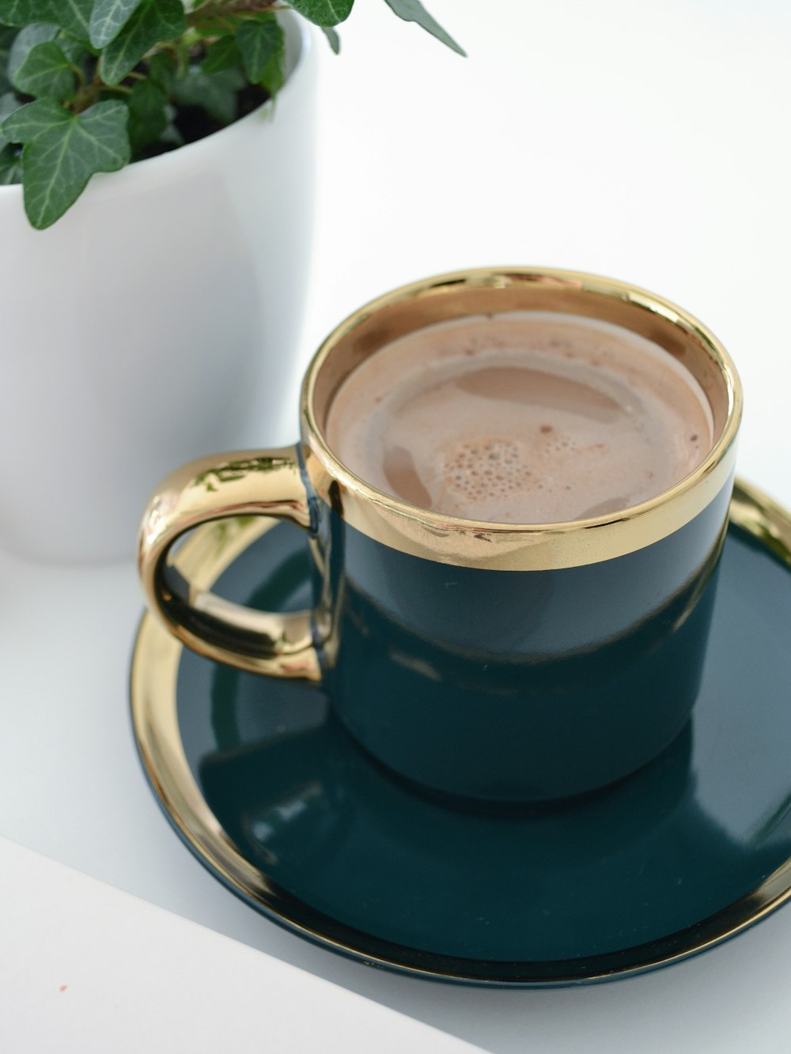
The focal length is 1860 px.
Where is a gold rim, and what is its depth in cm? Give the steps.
Position in the image: (519, 537)
Edge pixels: (304, 429), (740, 410)
Size in the image = sqrt((740 - 304)^2 + (429 - 410)^2) = 436 px
Real size: about 7.8 cm
Depth = focal length * real size / size in the image = 1860 * 7.8 / 436 = 33.3 cm
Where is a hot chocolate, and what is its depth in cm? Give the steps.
Position in the image: (520, 420)
Edge pixels: (331, 420), (710, 420)
Size in the image = 710 - 331 = 379 px
Real size: about 7.5 cm
Depth = focal length * real size / size in the image = 1860 * 7.5 / 379 = 36.8 cm
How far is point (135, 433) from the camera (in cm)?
39.4
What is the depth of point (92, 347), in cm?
37.2
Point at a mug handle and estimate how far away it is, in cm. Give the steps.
Position in the image: (207, 608)
Edge pixels: (211, 456), (245, 670)
Size in the image = sqrt((245 - 211)^2 + (670 - 456)^2) = 217 px
Real size: about 4.0 cm
Depth = focal length * real size / size in the image = 1860 * 4.0 / 217 = 34.3 cm
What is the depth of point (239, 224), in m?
0.374
